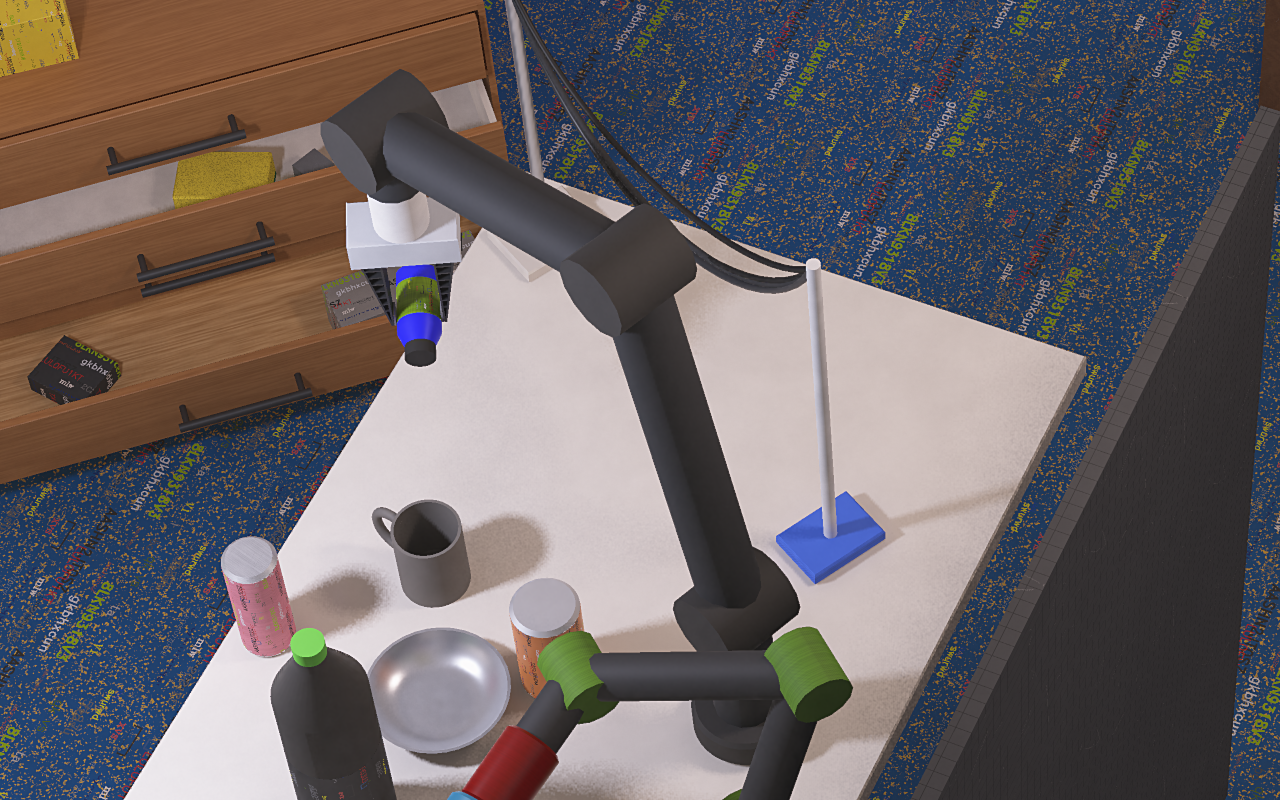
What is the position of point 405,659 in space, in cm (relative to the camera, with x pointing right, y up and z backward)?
(-22.2, -24.6, -390.4)

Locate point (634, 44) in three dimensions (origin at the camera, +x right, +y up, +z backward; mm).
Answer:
(-7, 461, -5344)

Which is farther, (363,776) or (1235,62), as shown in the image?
(1235,62)

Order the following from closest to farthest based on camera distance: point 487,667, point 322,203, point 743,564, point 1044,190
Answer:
point 743,564, point 487,667, point 322,203, point 1044,190

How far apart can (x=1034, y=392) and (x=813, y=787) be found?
1.627ft

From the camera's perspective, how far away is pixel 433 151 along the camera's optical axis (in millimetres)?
3552

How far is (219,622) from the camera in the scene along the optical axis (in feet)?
15.939

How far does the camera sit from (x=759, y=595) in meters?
3.667

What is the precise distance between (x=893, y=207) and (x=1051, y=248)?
8.15 inches

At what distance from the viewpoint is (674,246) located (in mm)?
3401

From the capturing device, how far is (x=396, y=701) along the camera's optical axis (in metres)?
3.887

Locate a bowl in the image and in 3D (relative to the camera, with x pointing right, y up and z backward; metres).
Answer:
[439,689], at (-0.189, -0.273, -3.893)

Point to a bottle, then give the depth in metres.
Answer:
[329,724], 3.601 metres

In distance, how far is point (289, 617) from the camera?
3910 millimetres

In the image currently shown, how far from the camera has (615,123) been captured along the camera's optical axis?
526.7 cm

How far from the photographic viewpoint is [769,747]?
355.5 centimetres

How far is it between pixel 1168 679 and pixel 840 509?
0.377 metres

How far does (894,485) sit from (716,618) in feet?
1.329

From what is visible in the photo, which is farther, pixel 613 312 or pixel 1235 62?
pixel 1235 62
